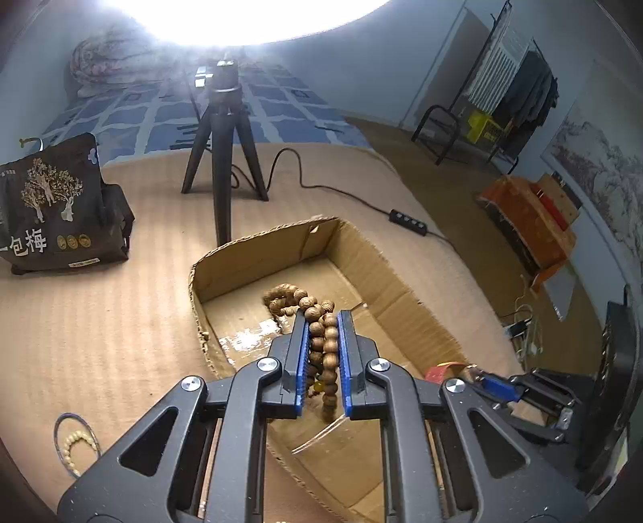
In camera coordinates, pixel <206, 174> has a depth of 33 centimetres.
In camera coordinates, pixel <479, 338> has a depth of 29 centimetres.
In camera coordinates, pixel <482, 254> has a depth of 101 centimetres.
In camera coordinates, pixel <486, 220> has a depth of 128 centimetres.
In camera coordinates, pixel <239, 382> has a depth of 7 centimetres.
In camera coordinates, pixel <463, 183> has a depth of 150 centimetres.
